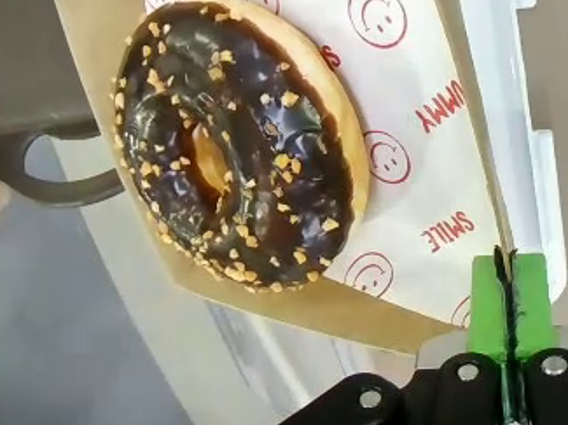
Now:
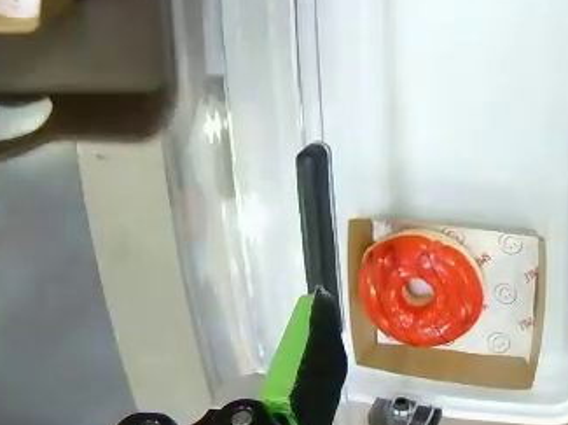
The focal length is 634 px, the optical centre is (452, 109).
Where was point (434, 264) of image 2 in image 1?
hidden
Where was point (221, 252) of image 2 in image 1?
hidden
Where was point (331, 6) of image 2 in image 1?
out of view
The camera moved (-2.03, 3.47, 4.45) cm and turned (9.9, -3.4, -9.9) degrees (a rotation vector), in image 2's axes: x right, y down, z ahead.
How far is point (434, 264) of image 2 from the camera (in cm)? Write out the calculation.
In image 1: hidden, so can't triangulate
Estimated depth ~ 44.1 cm
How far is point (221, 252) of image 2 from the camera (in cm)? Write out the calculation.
In image 1: hidden, so can't triangulate
Estimated depth ~ 48.2 cm
